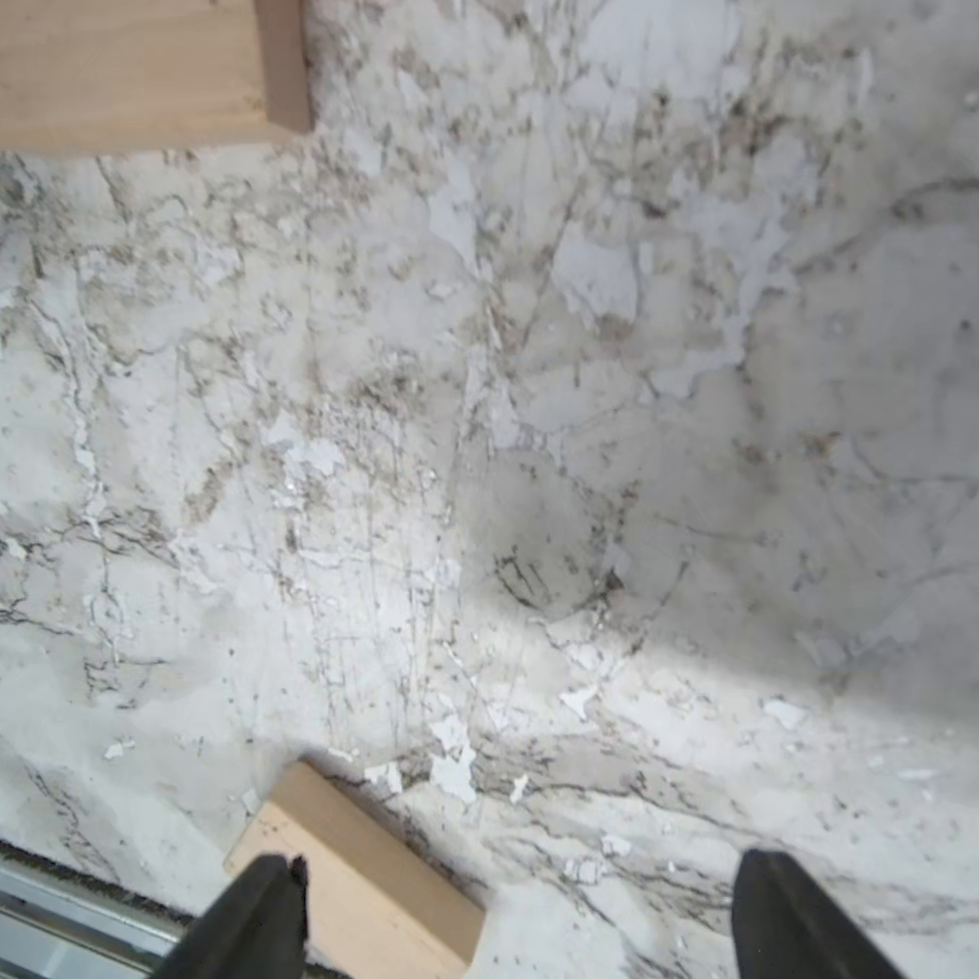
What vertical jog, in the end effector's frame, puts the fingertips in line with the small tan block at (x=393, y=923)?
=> 0.057 metres down.
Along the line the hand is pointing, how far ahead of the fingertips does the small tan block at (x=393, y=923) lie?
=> 0.036 metres.
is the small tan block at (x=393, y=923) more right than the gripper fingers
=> Nope.
